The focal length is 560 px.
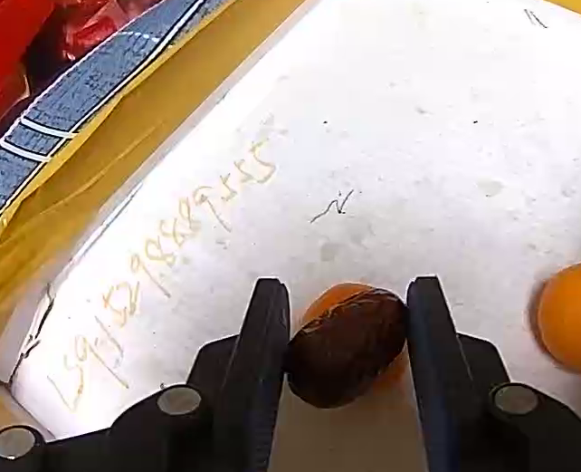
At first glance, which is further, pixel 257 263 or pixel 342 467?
pixel 257 263

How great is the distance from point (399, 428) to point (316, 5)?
0.682ft

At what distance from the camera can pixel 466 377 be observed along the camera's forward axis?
0.088 meters

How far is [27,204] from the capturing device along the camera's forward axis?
16.5cm

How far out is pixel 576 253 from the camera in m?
0.190

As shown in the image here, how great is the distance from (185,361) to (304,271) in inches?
2.02

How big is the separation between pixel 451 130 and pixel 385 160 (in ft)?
0.109

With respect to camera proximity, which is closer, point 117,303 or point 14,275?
point 14,275

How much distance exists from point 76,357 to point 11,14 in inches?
24.17

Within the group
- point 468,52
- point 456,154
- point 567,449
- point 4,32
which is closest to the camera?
point 567,449

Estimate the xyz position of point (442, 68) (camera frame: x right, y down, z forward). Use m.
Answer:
(0.071, -0.078, 0.246)

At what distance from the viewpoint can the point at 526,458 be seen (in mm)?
69

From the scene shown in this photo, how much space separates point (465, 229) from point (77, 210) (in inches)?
5.53

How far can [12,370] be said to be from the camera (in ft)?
0.564

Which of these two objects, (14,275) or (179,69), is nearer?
(14,275)

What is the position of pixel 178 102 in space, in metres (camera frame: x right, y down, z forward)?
(-0.045, -0.051, 0.213)

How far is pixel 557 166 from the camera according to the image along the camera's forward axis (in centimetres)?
21.2

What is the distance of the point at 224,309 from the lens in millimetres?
186

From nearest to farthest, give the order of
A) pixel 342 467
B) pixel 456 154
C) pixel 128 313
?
1. pixel 342 467
2. pixel 128 313
3. pixel 456 154

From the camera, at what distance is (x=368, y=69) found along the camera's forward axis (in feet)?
0.809

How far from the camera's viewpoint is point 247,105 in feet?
0.774

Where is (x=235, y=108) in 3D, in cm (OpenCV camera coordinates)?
(-2.4, -5.4, 23.5)

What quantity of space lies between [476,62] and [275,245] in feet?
0.448
